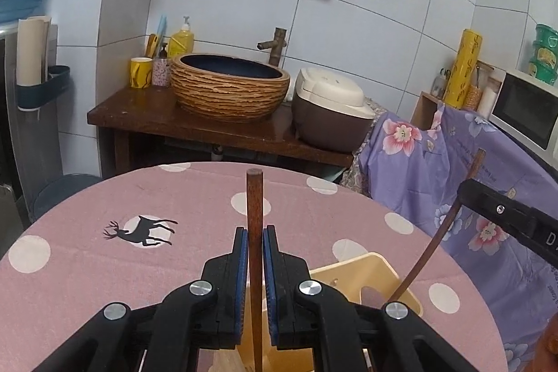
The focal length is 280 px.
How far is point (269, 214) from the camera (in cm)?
47.8
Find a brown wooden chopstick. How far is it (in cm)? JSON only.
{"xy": [254, 204], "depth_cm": 11.4}
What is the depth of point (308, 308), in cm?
7.0
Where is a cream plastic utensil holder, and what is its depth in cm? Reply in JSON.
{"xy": [363, 276], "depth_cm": 21.1}
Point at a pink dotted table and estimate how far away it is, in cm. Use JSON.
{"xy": [73, 267], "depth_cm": 28.9}
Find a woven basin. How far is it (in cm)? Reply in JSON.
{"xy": [230, 86], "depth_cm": 71.0}
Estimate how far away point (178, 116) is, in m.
0.78
